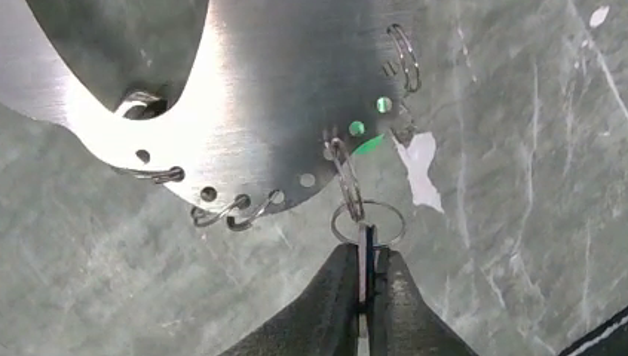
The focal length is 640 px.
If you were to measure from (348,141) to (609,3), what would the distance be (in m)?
0.110

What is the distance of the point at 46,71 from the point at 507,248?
172 millimetres

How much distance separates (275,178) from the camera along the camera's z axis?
194 millimetres

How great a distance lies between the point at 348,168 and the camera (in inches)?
7.50

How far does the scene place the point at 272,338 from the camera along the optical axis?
0.093 m

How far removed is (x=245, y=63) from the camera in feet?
0.587

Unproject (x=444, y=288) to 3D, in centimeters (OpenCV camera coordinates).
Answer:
(5.2, 4.4, 25.1)

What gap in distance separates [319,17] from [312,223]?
7.9 cm

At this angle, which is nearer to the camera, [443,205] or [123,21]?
[123,21]

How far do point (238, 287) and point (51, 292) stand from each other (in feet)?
0.195

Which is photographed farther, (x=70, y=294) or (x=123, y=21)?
(x=70, y=294)

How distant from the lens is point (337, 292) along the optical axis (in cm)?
11.2

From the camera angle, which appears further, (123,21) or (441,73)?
(441,73)

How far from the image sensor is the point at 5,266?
213mm

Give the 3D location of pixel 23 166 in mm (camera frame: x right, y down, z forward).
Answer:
(-85, -3, 201)

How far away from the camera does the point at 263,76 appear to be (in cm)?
18.0

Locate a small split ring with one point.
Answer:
(368, 223)

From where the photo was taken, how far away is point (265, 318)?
240 millimetres
